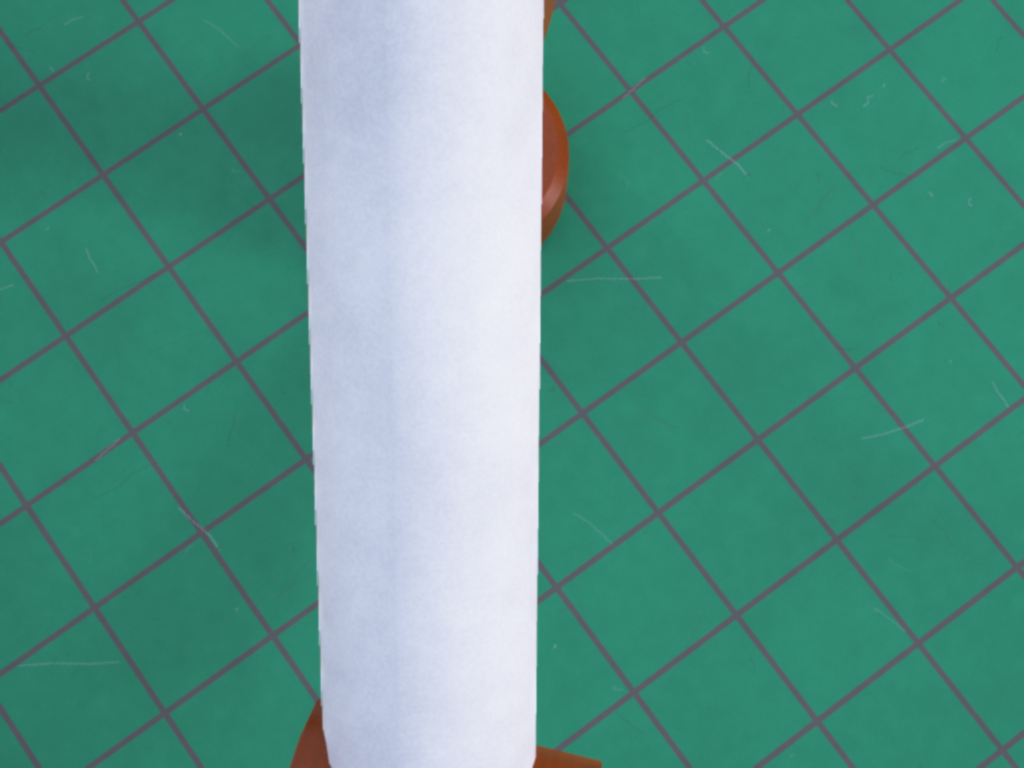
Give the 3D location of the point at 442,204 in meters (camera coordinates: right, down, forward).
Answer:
(-0.013, -0.033, 0.304)

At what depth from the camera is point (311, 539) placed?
61.0 cm

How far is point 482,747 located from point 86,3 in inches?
16.81

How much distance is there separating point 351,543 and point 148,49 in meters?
0.385

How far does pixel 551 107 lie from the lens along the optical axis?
61.6 centimetres

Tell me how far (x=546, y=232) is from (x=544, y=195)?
0.080 ft

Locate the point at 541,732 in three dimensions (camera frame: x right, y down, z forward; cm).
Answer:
(1.1, 12.4, 59.2)

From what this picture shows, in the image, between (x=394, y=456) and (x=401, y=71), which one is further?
(x=394, y=456)

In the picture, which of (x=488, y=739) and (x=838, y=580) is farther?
(x=838, y=580)

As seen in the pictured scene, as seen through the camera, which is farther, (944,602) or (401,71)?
(944,602)

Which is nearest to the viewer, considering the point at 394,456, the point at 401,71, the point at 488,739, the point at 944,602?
the point at 401,71

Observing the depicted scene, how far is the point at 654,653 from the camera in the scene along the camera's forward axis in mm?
599

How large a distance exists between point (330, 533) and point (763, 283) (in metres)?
0.334

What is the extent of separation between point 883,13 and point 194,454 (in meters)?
0.321

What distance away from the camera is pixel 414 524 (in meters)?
0.324

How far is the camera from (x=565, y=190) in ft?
2.052

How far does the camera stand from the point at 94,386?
62.5cm

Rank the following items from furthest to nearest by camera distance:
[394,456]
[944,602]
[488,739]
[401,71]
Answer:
[944,602] → [488,739] → [394,456] → [401,71]

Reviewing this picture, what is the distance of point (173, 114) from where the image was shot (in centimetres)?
65.2

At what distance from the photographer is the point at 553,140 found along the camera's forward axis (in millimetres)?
611

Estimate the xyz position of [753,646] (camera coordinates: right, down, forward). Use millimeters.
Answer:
(87, 95, 599)

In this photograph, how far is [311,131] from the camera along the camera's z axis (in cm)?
31.2

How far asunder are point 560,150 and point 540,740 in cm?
21.4
